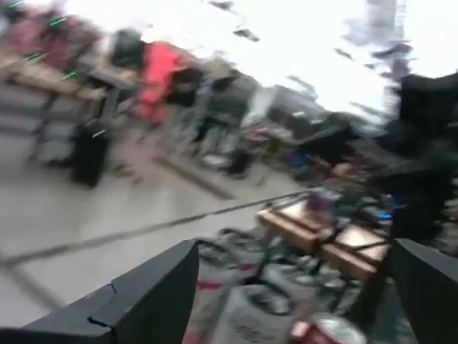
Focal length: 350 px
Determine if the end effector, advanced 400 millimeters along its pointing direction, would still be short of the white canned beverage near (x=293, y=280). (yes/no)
no
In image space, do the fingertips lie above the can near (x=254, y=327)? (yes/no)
yes
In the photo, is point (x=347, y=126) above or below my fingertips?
above
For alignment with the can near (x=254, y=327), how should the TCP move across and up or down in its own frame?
0.8 inches to the left / 5.9 inches down
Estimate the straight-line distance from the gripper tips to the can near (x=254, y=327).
about 8.2 inches
